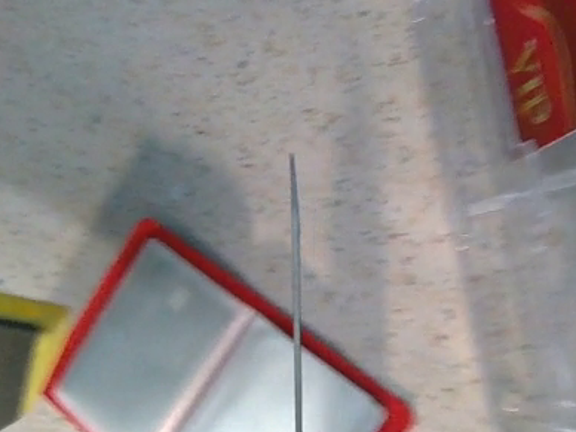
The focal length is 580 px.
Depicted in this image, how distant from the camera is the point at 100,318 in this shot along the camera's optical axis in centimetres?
28.4

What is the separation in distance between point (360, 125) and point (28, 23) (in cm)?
20.4

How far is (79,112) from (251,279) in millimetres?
135

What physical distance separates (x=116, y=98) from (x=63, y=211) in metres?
0.066

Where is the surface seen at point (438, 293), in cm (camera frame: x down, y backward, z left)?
(3.3, -24.7, -6.5)

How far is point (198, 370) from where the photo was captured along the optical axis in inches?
10.44

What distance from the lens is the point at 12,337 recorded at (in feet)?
0.583

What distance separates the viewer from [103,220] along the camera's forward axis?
0.996ft

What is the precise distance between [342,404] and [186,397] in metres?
0.073

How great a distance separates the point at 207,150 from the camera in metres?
0.291

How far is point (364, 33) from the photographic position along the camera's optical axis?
275 mm

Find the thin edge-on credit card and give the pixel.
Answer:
(294, 293)

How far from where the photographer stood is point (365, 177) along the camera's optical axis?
264 millimetres

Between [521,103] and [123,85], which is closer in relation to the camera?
[521,103]

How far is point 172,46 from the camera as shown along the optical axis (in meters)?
0.305

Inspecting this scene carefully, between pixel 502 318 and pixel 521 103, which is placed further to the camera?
pixel 502 318

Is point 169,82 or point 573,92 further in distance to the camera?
point 169,82

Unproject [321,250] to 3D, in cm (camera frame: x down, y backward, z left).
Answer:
(1.6, -26.6, -1.5)
